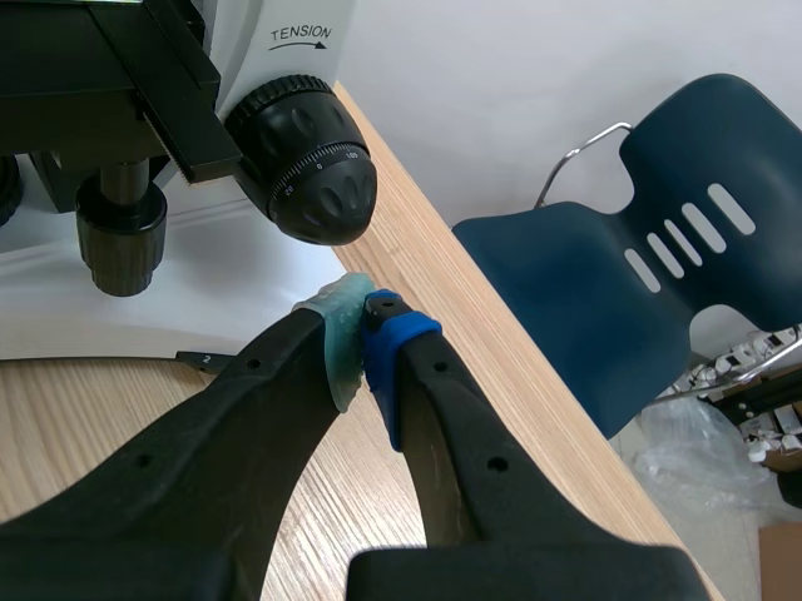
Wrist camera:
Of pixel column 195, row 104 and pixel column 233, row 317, pixel column 233, row 317 is lower.
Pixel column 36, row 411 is 0.0 in above the tabletop.
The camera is 10.6 in above the tabletop.
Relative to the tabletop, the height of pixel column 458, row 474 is 8.4 in.
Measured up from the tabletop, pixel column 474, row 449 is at 8.3 in.
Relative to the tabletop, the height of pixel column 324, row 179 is 5.6 in.
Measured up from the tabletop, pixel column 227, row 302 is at 2.1 in.
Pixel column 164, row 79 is 7.0 in above the tabletop.
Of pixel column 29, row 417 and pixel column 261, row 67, pixel column 261, row 67 is higher.
